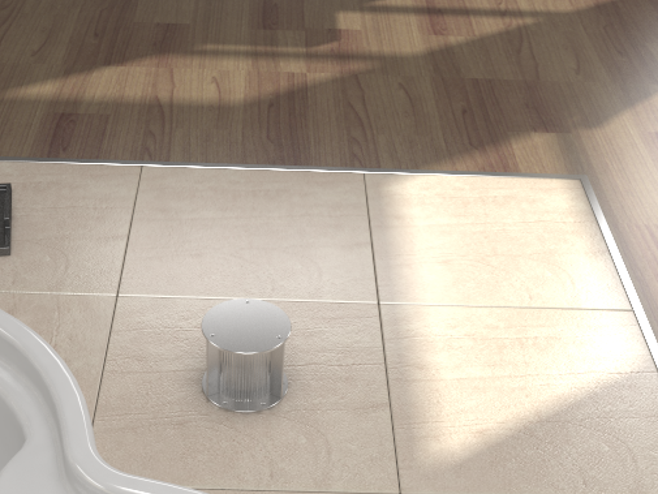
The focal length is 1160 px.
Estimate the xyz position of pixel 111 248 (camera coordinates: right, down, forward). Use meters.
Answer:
(-0.44, 0.00, 2.31)

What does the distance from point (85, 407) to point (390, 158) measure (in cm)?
107

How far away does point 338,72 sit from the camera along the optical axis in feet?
10.0

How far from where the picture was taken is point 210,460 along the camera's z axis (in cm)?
183

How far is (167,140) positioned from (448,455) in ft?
3.81

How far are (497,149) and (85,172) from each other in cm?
96

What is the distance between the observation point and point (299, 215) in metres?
2.46

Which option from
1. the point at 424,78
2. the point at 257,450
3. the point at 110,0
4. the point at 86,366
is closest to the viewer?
the point at 257,450

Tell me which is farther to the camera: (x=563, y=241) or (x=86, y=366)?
(x=563, y=241)

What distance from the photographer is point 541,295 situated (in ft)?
7.45

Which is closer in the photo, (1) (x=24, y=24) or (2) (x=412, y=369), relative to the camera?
(2) (x=412, y=369)

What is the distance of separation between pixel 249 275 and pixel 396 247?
0.32m

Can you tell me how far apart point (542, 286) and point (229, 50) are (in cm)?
124

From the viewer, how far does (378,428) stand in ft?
6.31

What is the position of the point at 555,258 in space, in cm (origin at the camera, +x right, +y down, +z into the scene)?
(46, 2, 238)

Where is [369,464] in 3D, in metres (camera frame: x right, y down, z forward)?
(0.06, 0.35, 1.85)

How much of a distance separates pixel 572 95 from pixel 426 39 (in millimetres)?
468

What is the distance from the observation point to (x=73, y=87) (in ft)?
9.49

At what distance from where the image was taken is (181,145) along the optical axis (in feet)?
8.80

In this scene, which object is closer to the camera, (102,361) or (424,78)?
(102,361)

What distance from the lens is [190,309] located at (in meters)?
2.16

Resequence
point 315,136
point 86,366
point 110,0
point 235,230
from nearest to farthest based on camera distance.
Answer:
point 86,366, point 235,230, point 315,136, point 110,0

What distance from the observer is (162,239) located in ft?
7.72
